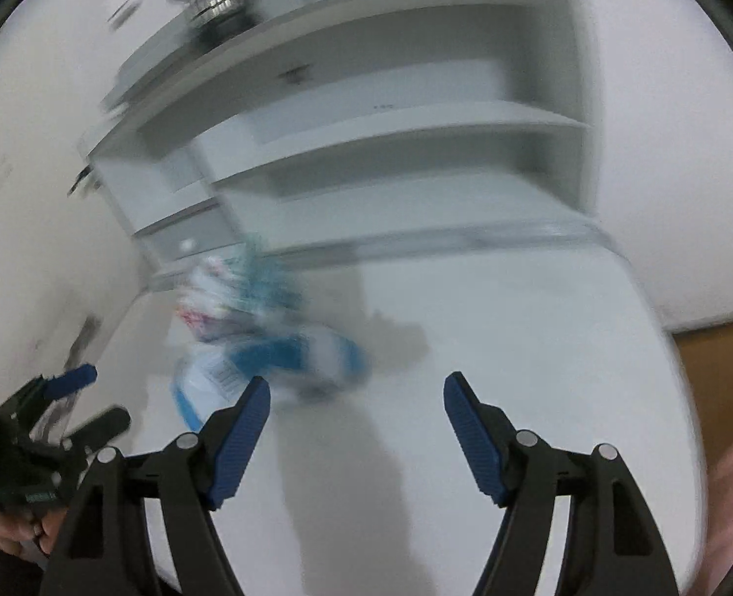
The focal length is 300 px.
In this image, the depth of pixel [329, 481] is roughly 7.0 in.
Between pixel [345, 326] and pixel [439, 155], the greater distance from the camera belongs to pixel [439, 155].
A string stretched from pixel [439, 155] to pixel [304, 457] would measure 17.2 in.
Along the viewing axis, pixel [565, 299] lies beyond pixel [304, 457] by 1.4 in.
